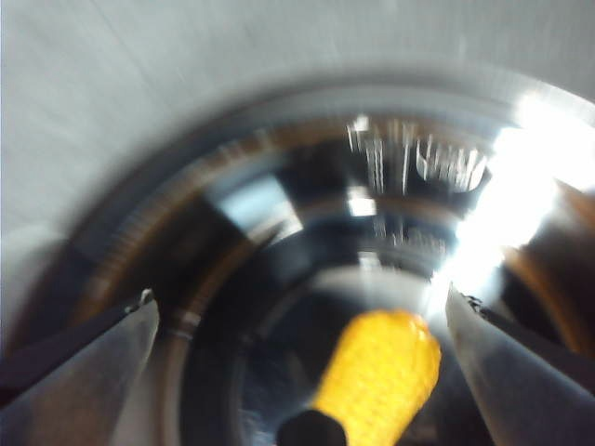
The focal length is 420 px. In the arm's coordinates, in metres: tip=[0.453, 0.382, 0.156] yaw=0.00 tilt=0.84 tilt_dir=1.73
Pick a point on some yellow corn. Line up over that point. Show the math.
Yellow corn: pixel (382, 376)
Going straight down, the gripper lands at: (339, 361)
Offset right in the picture ≈ 0.024 m
Offset up in the picture ≈ -0.017 m
Picture right, in the arm's axes = (cos(yaw), sin(yaw)) = (cos(0.00), sin(0.00)) = (1.000, 0.000)
Picture up, in the arm's axes = (-sin(yaw), cos(yaw)) = (0.000, 1.000)
Move = offset right × picture right + offset up × picture up = 0.024 × (1.000, 0.000) + (-0.017) × (0.000, 1.000) = (0.024, -0.017) m
Goal = tip + move = (0.453, 0.382) + (0.024, -0.017) = (0.477, 0.365) m
Length of the move = √(0.024² + (-0.017)²) = 0.029 m
Already lined up (within 0.02 m)? 0.029 ≥ 0.02, so no
